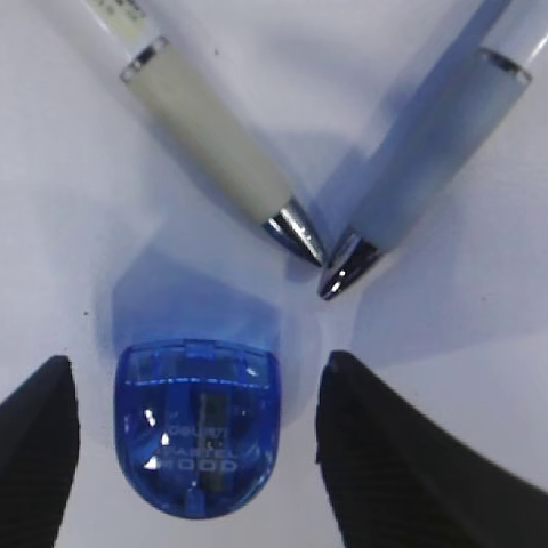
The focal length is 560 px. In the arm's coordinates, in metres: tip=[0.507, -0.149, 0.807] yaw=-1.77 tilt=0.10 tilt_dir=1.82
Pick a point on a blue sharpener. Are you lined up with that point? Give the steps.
Blue sharpener: pixel (194, 428)
Spot straight below the gripper: (193, 369)
Error right in the image ≈ 0.001 m
Error up in the image ≈ -0.011 m
Image right, in the arm's axes = (cos(yaw), sin(yaw)) = (cos(-1.77), sin(-1.77)) = (-0.198, -0.980)
Image up, in the arm's axes = (-sin(yaw), cos(yaw)) = (0.980, -0.198)
Move = error right × image right + error up × image up = 0.001 × (-0.198, -0.980) + (-0.011) × (0.980, -0.198) = (-0.011, 0.001) m
New position = tip + move = (0.507, -0.149) + (-0.011, 0.001) = (0.496, -0.148) m
Length of the move = √((-0.011)² + 0.001²) = 0.011 m
Lined up (within 0.02 m)? 0.011 < 0.02, so yes
